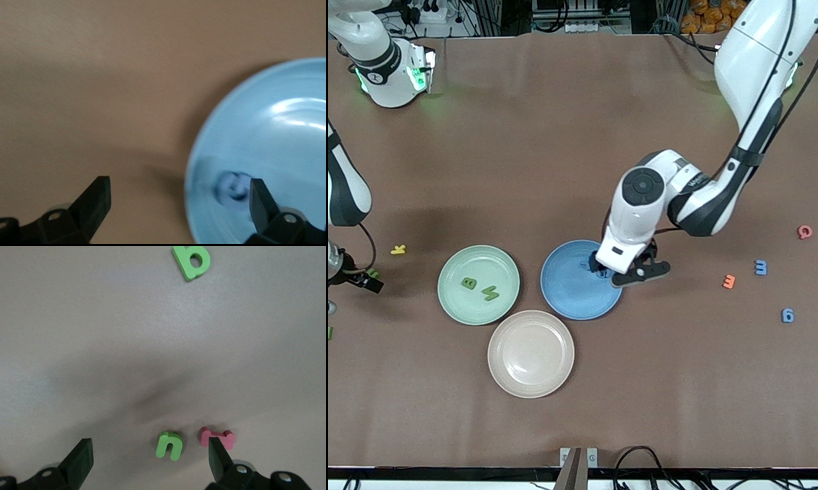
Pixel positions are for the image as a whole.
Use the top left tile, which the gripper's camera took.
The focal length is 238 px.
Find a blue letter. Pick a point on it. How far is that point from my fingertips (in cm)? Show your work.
Where the fingertips would meet: at (180, 189), depth ≈ 16.4 cm
Blue letter: at (233, 186), depth ≈ 19.3 cm
Forward = object depth − fingertip depth = 19.3 − 16.4 = 2.9 cm
Right of the fingertips ≈ 4.1 cm
Down from the fingertips ≈ 0.9 cm
Total distance = √(forward² + right² + down²) = √(2.9² + 4.1² + 0.9²) = 5.1 cm
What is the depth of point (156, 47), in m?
0.20
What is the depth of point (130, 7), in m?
0.19
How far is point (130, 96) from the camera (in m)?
0.20
